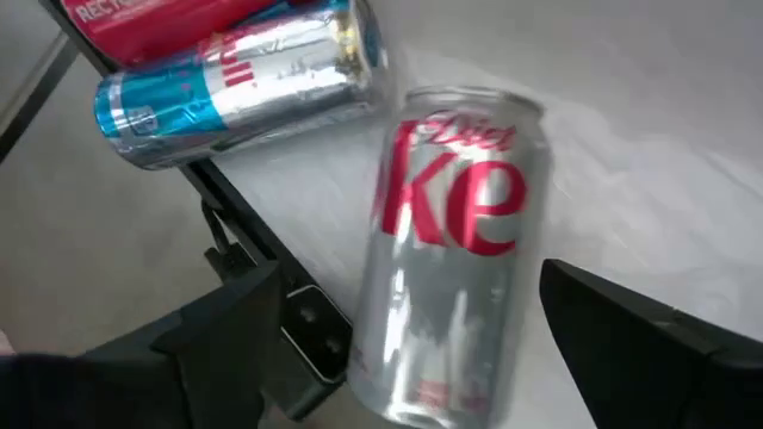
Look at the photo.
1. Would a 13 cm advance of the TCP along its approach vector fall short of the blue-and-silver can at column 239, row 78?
No
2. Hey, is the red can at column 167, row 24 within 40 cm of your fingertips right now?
Yes
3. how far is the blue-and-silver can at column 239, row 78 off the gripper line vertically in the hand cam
Relative to where the jaws point in the wrist view, the blue-and-silver can at column 239, row 78 is 5.2 cm up.
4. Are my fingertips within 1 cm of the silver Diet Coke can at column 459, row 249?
No
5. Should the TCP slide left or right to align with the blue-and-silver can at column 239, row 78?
To center on the blue-and-silver can at column 239, row 78, the arm must translate left.
